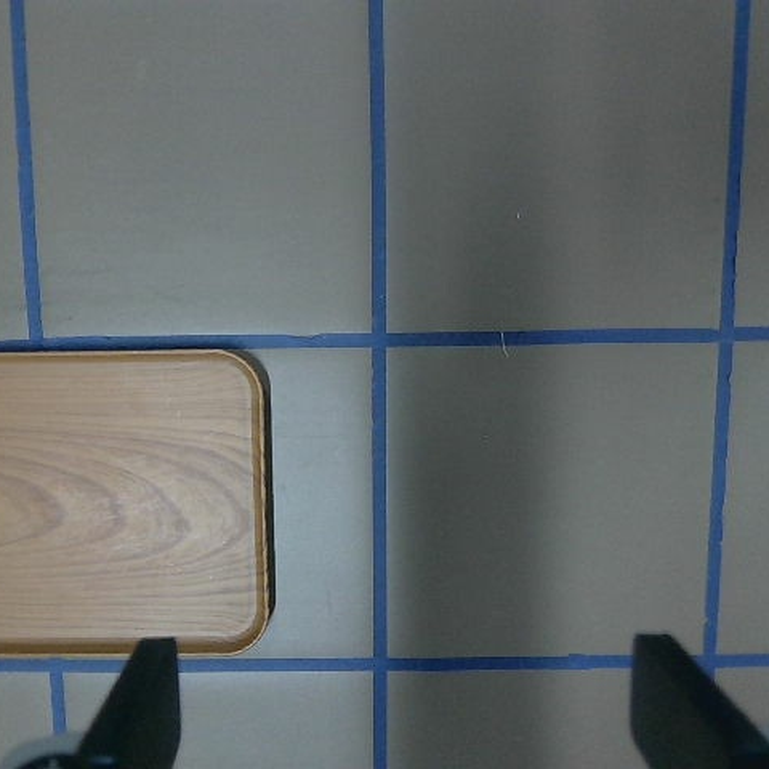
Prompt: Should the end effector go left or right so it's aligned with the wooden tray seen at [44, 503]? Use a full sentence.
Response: To bring the tool in line with the wooden tray, nudge it left.

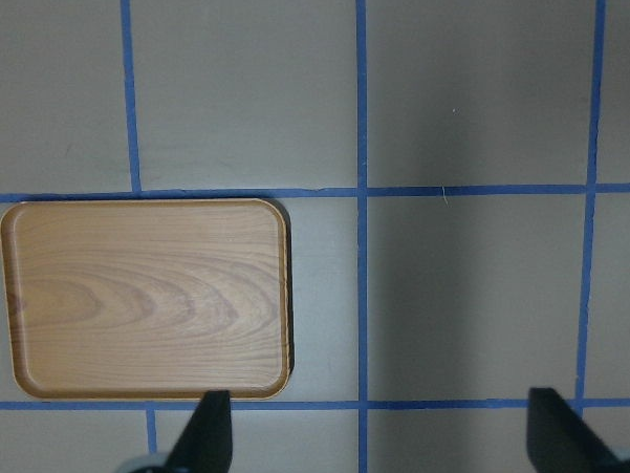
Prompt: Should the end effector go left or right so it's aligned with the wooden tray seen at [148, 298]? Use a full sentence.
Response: To bring the tool in line with the wooden tray, nudge it left.

